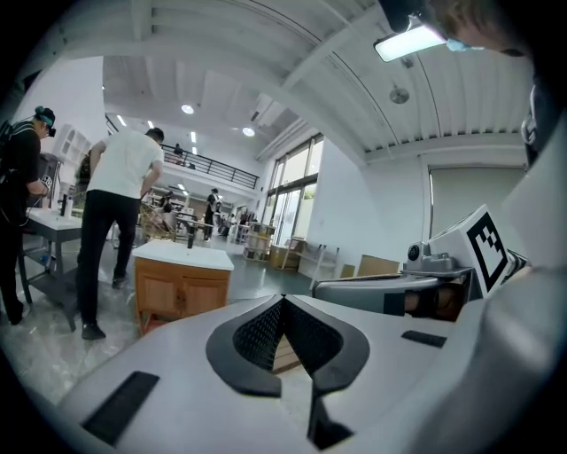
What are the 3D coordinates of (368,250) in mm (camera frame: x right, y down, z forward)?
(1446, 352, 1976)

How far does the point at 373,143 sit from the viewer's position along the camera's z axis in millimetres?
1826

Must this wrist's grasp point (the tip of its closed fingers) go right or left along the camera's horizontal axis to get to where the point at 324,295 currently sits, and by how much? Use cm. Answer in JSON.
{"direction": "right", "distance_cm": 2.9}

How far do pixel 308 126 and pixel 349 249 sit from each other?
429.4 cm

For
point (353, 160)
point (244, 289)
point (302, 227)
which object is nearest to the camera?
point (244, 289)

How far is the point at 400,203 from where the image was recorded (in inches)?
65.17

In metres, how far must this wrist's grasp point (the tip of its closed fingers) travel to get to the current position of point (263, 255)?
3.135

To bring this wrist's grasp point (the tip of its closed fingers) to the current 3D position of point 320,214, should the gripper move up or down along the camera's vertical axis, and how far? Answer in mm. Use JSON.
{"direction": "up", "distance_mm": 401}

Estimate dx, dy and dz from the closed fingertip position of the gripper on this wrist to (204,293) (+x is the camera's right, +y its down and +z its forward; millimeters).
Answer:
(-489, 344, 609)

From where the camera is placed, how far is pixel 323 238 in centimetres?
277.9

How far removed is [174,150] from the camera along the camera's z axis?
492.9 cm

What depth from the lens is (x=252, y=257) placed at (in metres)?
3.058

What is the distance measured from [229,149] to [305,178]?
15.245ft

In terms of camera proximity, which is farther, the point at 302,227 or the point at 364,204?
the point at 302,227

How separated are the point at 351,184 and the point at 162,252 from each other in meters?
2.961

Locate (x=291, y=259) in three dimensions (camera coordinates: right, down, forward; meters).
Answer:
(0.228, 0.672, 2.929)

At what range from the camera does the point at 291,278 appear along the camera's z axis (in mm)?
2336

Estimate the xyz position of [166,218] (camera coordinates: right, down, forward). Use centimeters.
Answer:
(-182.5, -17.1, 174.7)

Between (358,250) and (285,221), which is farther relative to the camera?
(285,221)

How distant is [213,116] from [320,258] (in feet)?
22.400

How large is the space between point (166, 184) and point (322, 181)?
25.132ft

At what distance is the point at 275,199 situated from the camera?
17.778ft

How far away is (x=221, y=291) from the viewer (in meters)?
0.775

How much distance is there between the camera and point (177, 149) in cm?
496.1

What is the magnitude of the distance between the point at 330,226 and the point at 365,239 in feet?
2.577

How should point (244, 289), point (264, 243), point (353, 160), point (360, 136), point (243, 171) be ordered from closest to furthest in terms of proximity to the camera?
point (244, 289)
point (360, 136)
point (353, 160)
point (264, 243)
point (243, 171)

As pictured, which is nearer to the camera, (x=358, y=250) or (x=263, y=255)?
(x=358, y=250)
